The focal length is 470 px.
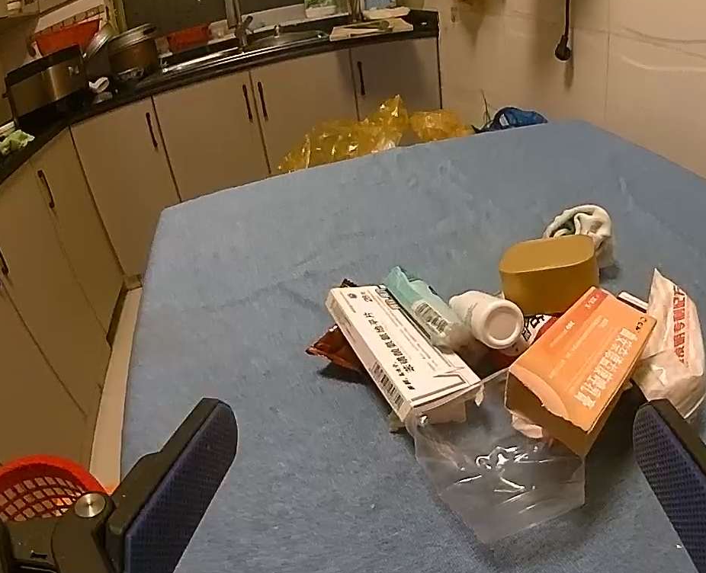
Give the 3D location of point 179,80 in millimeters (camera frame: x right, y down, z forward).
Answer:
(-635, -702, 1456)

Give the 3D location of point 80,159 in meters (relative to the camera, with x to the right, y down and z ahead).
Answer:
(-1.051, -0.452, 1.510)

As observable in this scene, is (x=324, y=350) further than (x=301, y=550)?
Yes

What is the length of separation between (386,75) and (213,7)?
3.179ft

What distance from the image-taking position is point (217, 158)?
165.0cm

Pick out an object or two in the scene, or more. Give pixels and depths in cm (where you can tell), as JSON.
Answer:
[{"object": "clear bag", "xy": [499, 484]}, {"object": "orange box", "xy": [579, 369], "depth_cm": 19.6}, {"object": "white bottle", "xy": [488, 320], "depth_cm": 27.0}, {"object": "white box", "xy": [400, 358], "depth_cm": 28.0}, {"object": "balled cloth", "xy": [587, 228]}, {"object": "red basket", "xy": [18, 487]}]

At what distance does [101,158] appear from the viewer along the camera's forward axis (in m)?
1.533

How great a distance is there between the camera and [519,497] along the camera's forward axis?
0.714ft

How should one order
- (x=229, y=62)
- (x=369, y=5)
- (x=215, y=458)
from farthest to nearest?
(x=369, y=5) → (x=229, y=62) → (x=215, y=458)

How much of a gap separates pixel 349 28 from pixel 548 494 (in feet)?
5.575

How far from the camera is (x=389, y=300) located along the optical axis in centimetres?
32.4

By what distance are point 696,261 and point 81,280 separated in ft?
5.429

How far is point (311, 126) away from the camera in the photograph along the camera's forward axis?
165.8cm

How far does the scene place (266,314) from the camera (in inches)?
15.56

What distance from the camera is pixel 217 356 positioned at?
0.360m

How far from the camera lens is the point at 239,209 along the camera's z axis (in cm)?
57.6

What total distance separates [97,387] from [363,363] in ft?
4.584
